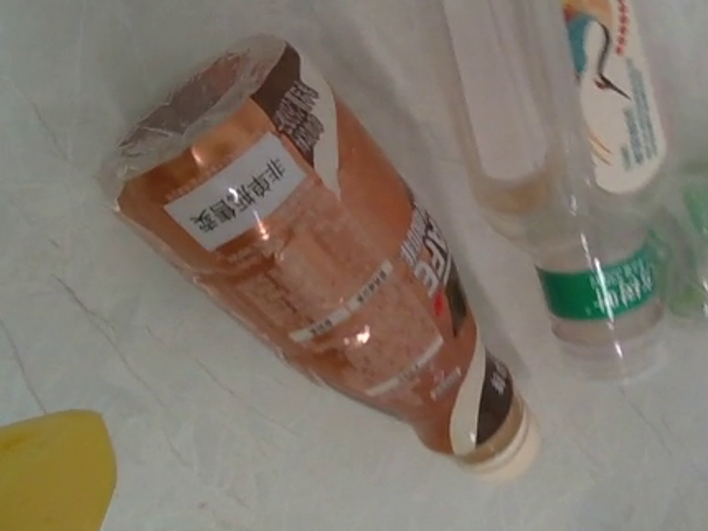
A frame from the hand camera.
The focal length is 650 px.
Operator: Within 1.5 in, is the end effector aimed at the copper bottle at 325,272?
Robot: yes
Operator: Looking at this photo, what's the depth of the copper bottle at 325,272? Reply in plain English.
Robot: Its depth is about 5.8 in.
